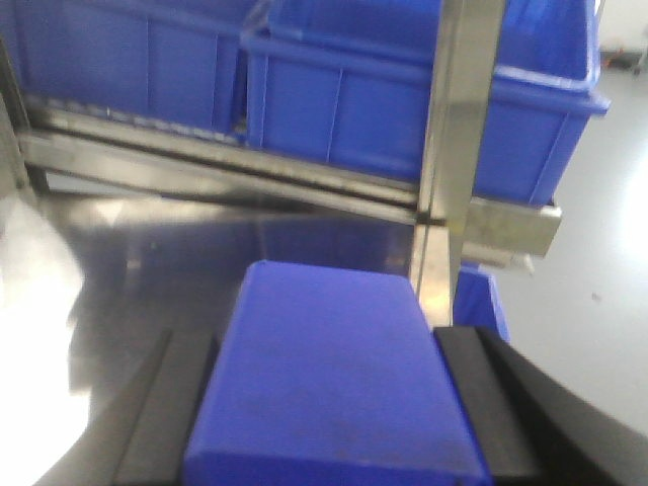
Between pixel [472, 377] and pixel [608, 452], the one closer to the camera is pixel [608, 452].
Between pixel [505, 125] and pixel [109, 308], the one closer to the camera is pixel [109, 308].
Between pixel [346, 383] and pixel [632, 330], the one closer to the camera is pixel [346, 383].
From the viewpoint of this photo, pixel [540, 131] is 64 cm away.
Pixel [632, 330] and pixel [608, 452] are 179 cm apart.
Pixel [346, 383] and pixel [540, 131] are 63 cm apart.
